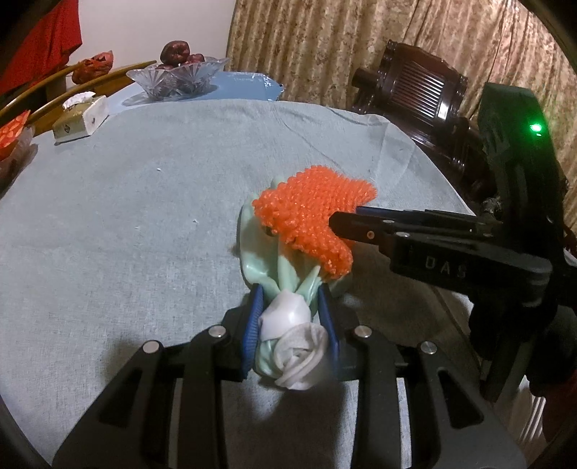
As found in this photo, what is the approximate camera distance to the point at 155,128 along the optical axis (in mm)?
269

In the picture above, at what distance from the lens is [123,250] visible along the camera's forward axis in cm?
13.6

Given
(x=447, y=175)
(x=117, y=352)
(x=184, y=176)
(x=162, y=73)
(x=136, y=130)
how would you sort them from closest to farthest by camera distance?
1. (x=117, y=352)
2. (x=184, y=176)
3. (x=136, y=130)
4. (x=162, y=73)
5. (x=447, y=175)

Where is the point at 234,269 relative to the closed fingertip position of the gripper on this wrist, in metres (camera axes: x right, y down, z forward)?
(-0.037, -0.013, 0.014)

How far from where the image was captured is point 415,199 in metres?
0.247

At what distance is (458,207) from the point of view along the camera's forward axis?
23.1 centimetres

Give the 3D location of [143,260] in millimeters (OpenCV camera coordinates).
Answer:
(-107, 17, 135)

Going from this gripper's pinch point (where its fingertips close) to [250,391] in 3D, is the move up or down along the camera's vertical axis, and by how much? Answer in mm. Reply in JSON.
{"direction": "down", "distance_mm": 47}

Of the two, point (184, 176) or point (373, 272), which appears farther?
point (184, 176)

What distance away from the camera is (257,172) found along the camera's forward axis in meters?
0.223

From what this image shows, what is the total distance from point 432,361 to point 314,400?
0.073 metres

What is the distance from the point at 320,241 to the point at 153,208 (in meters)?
0.149

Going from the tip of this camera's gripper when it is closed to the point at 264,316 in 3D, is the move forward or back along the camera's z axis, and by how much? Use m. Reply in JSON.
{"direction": "back", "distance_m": 0.029}

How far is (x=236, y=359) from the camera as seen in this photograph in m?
0.067

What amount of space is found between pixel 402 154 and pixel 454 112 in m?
1.599

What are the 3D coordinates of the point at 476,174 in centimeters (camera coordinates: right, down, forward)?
(133.1, -44.9, 112.4)

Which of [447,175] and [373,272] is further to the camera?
[447,175]

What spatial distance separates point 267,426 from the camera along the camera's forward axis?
8.4 centimetres

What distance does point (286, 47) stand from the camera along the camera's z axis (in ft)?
4.982

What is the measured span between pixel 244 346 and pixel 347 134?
356mm

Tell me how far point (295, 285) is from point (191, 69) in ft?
1.636

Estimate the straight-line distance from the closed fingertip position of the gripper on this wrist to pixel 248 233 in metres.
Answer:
0.052

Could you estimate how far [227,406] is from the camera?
0.088m

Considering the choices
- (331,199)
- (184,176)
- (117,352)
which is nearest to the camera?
(117,352)

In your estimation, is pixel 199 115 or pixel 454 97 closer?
pixel 199 115

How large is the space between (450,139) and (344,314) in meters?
1.517

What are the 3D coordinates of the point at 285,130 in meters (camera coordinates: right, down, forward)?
(-0.008, -0.157, 0.300)
